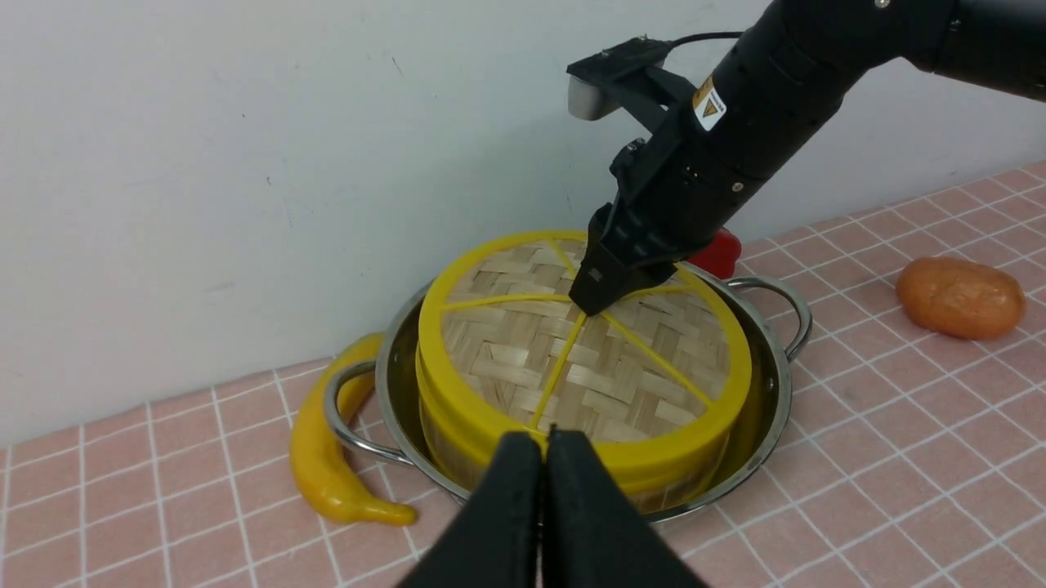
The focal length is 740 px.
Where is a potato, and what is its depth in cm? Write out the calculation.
Location: (961, 295)
Edge pixels: (950, 335), (970, 261)
Size in pixels = √((970 - 950)² + (335 - 261)²) = 77 px
Physical size ≈ 6.3 cm
Distance from the camera = focal length × physical size / size in pixels = 740 × 6.3 / 77 = 60.5 cm
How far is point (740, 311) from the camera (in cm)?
52.9
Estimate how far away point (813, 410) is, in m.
0.562
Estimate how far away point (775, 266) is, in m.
0.706
